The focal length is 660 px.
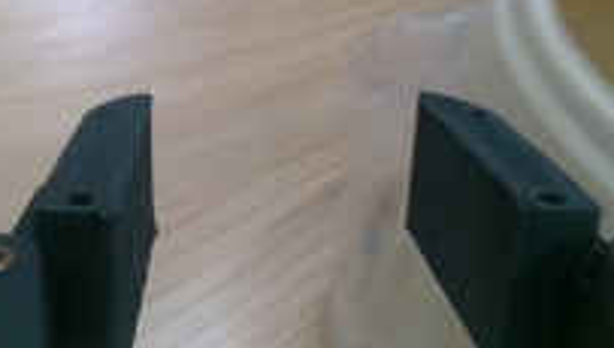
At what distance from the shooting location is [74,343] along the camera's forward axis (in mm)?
76

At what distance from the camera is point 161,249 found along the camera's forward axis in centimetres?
24.9

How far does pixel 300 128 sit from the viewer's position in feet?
1.048

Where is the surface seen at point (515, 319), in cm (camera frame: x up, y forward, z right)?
(-1.7, 8.2, 2.4)

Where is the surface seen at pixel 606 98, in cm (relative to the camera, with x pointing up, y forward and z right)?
(1.5, 13.4, 5.7)

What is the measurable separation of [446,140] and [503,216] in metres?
0.018

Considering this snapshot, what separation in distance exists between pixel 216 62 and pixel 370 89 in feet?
0.422

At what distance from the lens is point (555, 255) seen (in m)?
0.079

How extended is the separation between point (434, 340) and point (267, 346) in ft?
0.269

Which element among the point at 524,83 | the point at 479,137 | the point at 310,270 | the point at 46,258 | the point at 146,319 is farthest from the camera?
the point at 310,270

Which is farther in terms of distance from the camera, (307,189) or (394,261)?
(307,189)

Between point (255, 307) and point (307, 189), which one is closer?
point (255, 307)

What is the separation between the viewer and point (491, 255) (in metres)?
0.085

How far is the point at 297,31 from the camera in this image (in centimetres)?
37.3

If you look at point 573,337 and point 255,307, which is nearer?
point 573,337

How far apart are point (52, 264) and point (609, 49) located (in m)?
0.197

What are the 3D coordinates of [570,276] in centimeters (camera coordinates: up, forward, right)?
(-1.1, 8.0, 2.9)

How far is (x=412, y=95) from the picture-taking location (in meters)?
0.208

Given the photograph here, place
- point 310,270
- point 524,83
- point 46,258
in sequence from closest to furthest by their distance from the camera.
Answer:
point 46,258, point 524,83, point 310,270

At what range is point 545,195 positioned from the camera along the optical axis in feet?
0.263

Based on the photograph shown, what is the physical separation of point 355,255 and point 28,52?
18.4 cm

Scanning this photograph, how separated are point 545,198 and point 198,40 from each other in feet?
0.924

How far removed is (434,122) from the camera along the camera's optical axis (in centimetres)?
10.0
